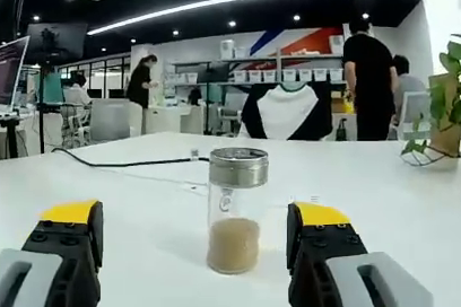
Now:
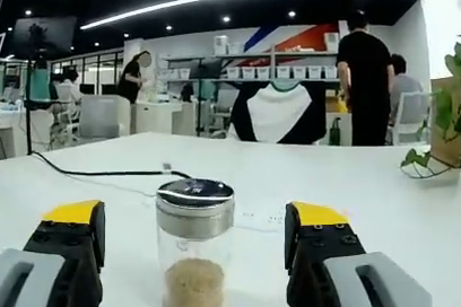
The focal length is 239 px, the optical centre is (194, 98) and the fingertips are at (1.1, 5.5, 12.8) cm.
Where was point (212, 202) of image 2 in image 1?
[252, 160]
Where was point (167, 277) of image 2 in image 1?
[209, 234]
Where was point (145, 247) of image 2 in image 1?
[180, 222]
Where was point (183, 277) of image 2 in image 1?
[224, 232]
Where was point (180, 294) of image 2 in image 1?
[222, 247]
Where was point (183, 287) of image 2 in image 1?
[225, 240]
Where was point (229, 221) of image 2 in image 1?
[264, 177]
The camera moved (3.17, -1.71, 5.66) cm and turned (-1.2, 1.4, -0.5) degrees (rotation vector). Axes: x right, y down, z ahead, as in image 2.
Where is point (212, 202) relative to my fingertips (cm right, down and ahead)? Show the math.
Same point in image 1: (252, 160)
Lens distortion: too large to triangulate
Depth by eye ≈ 13.9 cm
Right of the camera ≈ 1.1 cm
Down from the camera ≈ 6.6 cm
Offset = (right, down, depth) - fingertips = (1.1, 6.6, 13.9) - (1.1, 5.5, 12.8) = (0.0, 1.1, 1.1) cm
Between the fingers? maybe
